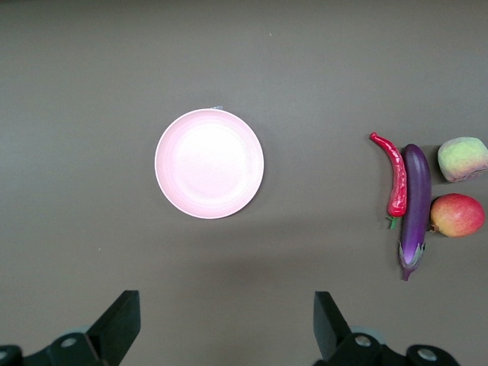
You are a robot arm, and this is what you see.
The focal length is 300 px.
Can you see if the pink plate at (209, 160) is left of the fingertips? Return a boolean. True
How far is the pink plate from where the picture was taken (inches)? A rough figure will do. Roughly 22 inches.
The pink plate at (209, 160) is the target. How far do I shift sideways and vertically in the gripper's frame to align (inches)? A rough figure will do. Left by 2 inches / up by 3 inches.
